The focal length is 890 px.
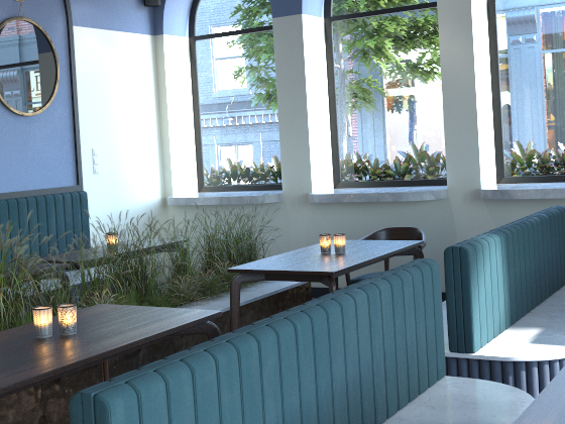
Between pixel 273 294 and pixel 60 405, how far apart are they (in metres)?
2.12

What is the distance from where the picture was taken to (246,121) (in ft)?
30.6

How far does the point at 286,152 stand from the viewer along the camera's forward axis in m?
8.59

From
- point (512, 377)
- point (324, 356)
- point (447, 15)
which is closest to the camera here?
point (324, 356)

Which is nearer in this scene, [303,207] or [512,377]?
[512,377]

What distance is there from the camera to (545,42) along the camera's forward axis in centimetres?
786

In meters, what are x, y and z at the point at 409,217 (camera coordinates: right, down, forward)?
(1.11, 0.04, 8.06)

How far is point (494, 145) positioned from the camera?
8.13 meters

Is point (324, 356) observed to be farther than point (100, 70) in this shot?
No

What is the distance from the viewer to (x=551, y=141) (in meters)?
7.92

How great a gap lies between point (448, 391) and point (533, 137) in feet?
15.6

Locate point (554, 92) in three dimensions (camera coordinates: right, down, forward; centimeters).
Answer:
(233, -103, 786)

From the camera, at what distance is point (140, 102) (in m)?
8.97

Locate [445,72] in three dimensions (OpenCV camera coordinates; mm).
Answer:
(1395, -1204, 7781)

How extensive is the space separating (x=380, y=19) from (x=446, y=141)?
4.85ft

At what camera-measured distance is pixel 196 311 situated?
3984 mm

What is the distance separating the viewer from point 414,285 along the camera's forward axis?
3.60 metres

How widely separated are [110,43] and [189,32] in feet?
4.06

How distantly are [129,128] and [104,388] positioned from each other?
23.0 ft

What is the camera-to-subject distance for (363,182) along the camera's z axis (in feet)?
28.7

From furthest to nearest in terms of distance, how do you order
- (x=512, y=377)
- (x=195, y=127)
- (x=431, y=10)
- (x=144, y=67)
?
1. (x=195, y=127)
2. (x=144, y=67)
3. (x=431, y=10)
4. (x=512, y=377)

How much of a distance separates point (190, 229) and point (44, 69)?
92.8 inches

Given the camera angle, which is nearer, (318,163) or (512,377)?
(512,377)
